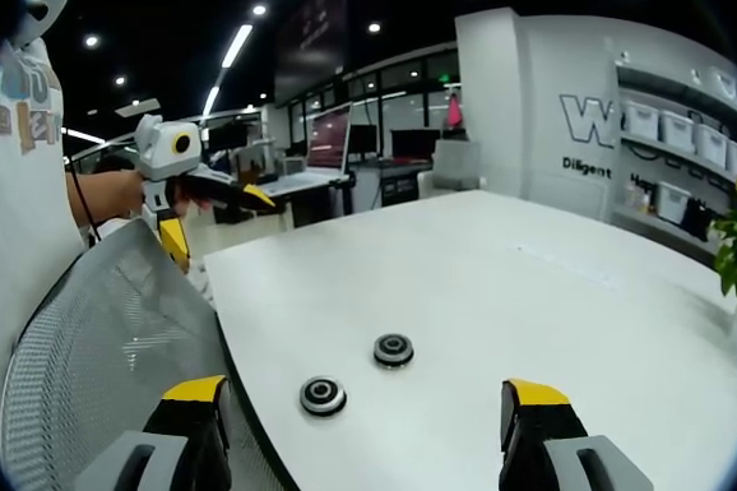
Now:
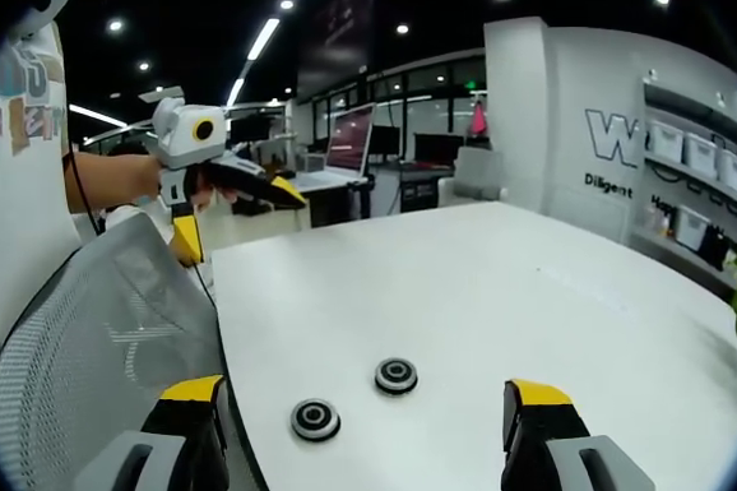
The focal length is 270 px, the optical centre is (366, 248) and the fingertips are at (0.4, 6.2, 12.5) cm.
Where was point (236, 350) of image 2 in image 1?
[239, 341]
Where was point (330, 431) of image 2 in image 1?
[337, 404]
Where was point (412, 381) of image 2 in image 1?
[408, 353]
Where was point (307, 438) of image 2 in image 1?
[316, 412]
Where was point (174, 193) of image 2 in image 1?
[157, 201]
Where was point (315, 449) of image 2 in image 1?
[324, 423]
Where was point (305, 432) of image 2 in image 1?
[313, 407]
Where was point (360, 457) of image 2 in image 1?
[366, 430]
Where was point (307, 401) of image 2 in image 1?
[314, 378]
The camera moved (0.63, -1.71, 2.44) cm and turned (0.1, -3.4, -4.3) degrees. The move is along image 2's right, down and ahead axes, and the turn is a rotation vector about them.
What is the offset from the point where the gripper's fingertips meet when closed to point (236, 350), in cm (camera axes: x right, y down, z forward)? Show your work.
Same point in image 1: (239, 341)
Lens distortion: too large to triangulate
Estimated depth ≈ 29.0 cm
Right of the camera ≈ -16.2 cm
Down from the camera ≈ 12.7 cm
From the fingertips = (right, down, depth) - fingertips = (-16.2, 12.7, 29.0) - (0.4, 6.2, 12.5) = (-16.6, 6.5, 16.5) cm
Would the fingertips close on that exact spot? no
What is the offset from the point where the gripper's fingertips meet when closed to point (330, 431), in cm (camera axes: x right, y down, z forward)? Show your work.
Same point in image 1: (337, 404)
Lens distortion: too large to triangulate
Estimated depth ≈ 18.8 cm
Right of the camera ≈ -3.0 cm
Down from the camera ≈ 15.4 cm
From the fingertips = (right, down, depth) - fingertips = (-3.0, 15.4, 18.8) - (0.4, 6.2, 12.5) = (-3.4, 9.2, 6.3) cm
Would the fingertips close on that exact spot? no
